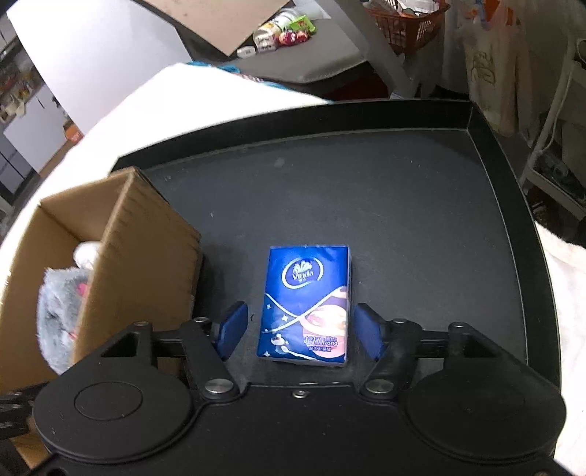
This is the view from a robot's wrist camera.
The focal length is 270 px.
The blue tissue pack at (306, 305) and the surface at (342, 188) differ in depth, and the closer of them is the blue tissue pack at (306, 305).
As the crow flies, the blue tissue pack at (306, 305) to the surface at (439, 33) is 57 centimetres.
Weighing the surface at (117, 197) against the surface at (439, 33) for camera distance, the nearer is the surface at (117, 197).
The camera depth at the surface at (303, 255) is 14 centimetres.
